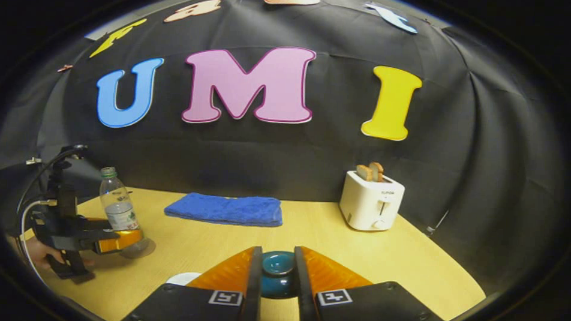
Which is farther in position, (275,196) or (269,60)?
(275,196)

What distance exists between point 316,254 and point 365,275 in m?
0.24

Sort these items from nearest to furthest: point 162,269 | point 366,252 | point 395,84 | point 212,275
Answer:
point 212,275 → point 162,269 → point 366,252 → point 395,84

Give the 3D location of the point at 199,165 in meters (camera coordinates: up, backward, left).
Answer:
(-0.009, -0.535, 0.273)

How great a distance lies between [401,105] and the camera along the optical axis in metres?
0.44

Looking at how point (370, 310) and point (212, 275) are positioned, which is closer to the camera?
point (370, 310)

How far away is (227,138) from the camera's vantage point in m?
0.50

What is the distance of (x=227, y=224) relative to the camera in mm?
422

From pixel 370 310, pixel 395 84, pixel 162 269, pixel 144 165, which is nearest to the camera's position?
pixel 370 310

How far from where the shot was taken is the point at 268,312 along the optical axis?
159 mm

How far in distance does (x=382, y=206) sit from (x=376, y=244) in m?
0.11

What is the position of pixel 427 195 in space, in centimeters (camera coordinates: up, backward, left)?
(-11.3, -49.6, -53.8)

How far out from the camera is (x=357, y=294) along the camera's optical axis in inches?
2.11

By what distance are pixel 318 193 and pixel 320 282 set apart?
0.50 m

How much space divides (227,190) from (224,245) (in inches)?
10.34

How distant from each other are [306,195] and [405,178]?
0.36m

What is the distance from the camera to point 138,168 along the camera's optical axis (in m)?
0.54

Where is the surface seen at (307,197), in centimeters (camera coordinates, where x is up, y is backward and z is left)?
(-13.2, -57.5, -7.1)

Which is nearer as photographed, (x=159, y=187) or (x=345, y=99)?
(x=345, y=99)

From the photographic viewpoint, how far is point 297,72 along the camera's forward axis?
428 millimetres

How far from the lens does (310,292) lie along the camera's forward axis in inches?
2.60

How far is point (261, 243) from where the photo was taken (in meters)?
0.36

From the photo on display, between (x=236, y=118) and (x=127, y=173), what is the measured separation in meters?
0.57
